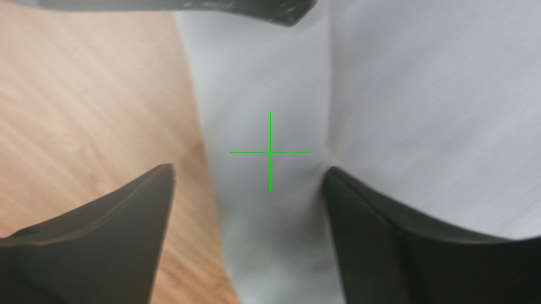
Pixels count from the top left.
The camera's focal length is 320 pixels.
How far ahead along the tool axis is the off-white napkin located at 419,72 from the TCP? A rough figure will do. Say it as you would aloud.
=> three centimetres
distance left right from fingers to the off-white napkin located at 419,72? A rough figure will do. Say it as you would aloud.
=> right: eight centimetres
